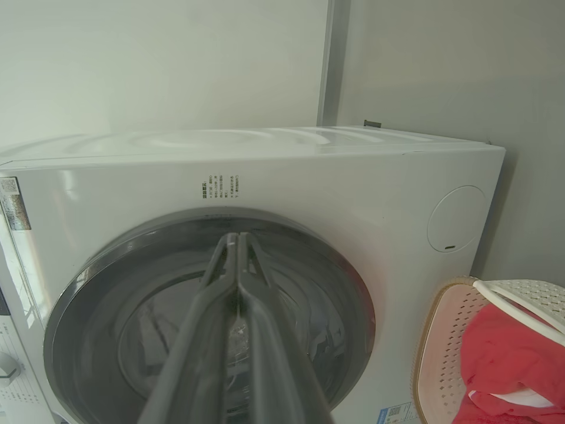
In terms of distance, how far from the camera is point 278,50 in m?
0.882

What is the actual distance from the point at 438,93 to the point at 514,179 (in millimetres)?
237

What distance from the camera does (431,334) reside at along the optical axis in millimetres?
471

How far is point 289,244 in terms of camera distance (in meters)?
0.393

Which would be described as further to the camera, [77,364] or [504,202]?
[504,202]

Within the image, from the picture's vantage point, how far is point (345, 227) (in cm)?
43.9

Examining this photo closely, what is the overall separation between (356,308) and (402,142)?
0.924 feet

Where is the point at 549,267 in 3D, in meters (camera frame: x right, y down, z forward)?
(0.379, 0.080, 0.433)

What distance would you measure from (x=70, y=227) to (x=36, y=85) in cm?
68.2

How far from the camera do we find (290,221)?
0.400 m

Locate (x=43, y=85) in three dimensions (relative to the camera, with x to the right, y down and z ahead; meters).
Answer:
(-0.661, -0.356, 0.744)

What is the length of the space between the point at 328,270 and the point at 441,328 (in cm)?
21.4

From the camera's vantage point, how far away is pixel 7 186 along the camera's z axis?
308mm

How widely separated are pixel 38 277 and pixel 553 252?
71.4 centimetres

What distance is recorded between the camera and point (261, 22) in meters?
0.844

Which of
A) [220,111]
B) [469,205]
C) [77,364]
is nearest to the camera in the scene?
[77,364]

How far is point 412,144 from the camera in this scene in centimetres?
48.2

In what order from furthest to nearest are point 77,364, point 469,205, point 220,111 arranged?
point 220,111, point 469,205, point 77,364

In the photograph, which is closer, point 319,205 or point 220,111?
point 319,205

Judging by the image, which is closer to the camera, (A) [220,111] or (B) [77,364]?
(B) [77,364]

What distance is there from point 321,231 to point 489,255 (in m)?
0.318

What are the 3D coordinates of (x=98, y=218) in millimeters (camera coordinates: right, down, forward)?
(-235, 7, 346)

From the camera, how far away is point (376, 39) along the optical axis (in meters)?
0.812
